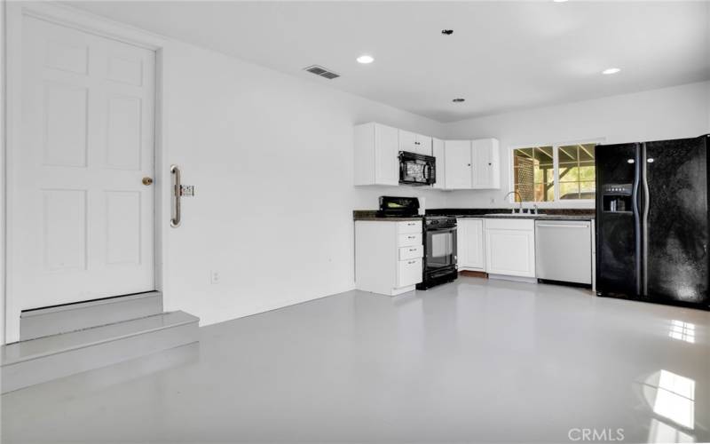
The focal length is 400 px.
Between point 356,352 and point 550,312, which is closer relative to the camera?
point 356,352

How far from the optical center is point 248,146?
388 centimetres

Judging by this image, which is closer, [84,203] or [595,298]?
[84,203]

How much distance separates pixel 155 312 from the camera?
323cm

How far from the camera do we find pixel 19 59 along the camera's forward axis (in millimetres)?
2648

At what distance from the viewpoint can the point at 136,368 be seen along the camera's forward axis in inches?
101

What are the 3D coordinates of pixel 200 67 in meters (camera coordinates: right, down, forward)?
(-1.38, -1.38, 3.54)

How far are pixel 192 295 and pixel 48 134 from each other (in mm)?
1603

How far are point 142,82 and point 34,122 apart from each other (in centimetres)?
86

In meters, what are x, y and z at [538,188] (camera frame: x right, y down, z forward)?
(2.78, -0.50, 6.00)

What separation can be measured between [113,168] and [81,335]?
127 centimetres

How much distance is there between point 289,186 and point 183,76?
144 cm

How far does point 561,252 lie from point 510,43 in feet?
9.05

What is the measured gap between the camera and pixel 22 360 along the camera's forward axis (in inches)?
90.7

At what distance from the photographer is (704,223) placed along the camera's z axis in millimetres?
3924

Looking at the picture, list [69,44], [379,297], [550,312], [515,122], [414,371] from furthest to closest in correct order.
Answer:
[515,122] → [379,297] → [550,312] → [69,44] → [414,371]

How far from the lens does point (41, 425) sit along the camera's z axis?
74.7 inches

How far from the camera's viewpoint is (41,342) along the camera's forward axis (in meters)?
2.59

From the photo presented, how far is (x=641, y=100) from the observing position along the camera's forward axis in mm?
5059

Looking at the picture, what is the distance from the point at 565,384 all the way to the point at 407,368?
0.90m

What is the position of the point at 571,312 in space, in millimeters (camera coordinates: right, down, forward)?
(2105, 874, 3842)

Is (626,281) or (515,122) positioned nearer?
(626,281)

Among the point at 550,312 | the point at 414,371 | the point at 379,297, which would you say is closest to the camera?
the point at 414,371
